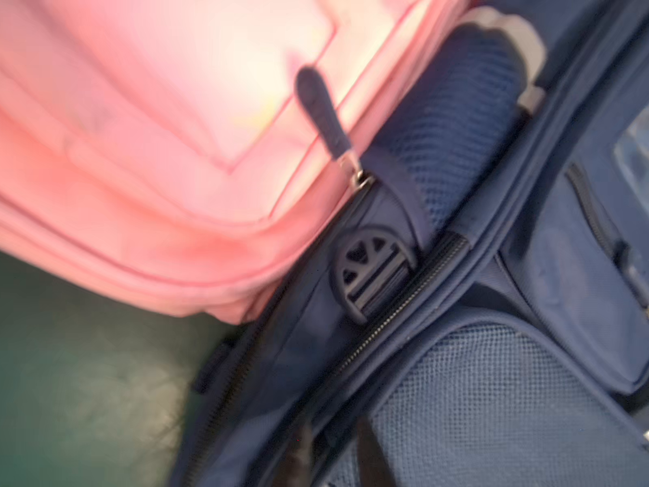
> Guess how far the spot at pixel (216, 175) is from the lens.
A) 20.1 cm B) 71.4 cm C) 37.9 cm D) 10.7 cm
D
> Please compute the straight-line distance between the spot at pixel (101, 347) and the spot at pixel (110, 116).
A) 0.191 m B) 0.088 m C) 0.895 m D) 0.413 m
B
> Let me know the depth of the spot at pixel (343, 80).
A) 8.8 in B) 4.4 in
B
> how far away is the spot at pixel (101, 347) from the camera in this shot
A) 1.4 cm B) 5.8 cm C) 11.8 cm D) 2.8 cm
C
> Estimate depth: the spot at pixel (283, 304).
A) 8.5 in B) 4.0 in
B
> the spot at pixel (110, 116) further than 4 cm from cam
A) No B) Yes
B
